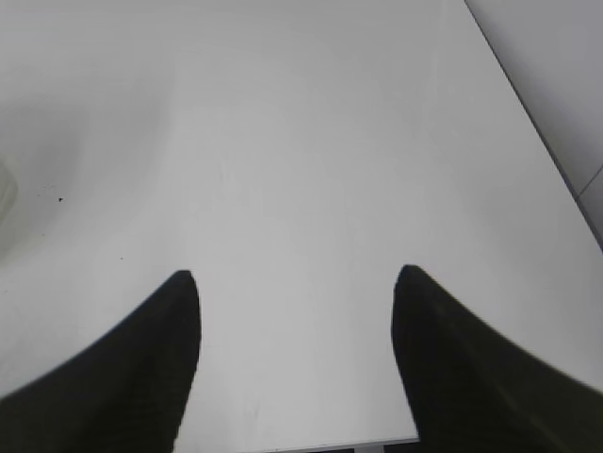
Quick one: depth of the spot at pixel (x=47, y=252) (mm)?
~393 mm.
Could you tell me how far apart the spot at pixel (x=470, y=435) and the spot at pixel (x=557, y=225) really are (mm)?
~398 mm.
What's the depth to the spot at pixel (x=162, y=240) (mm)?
~401 mm.
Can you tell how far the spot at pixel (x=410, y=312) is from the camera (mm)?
~106 mm.
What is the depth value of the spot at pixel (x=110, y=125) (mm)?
~480 mm.
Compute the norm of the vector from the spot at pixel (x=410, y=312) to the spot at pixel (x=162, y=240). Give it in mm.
~330 mm.
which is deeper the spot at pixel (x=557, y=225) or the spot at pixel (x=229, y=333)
The spot at pixel (x=557, y=225).
